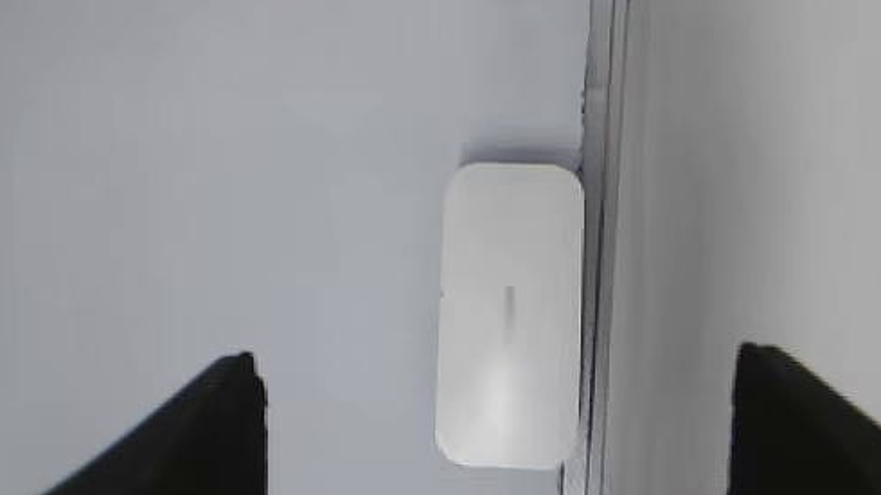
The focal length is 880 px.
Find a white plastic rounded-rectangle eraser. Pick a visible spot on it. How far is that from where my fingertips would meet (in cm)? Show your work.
Where the fingertips would meet: pixel (493, 409), depth ≈ 12.1 cm
White plastic rounded-rectangle eraser: pixel (511, 222), depth ≈ 40.8 cm
Ahead = object depth - fingertip depth = 40.8 - 12.1 = 28.7 cm
Right of the fingertips ≈ 0.5 cm
Down from the fingertips ≈ -2.6 cm
Distance = √(ahead² + right² + down²) = √(28.7² + 0.5² + (-2.6)²) = 28.8 cm
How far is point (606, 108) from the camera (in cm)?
41.2
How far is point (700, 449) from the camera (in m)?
0.395
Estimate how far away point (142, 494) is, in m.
0.084
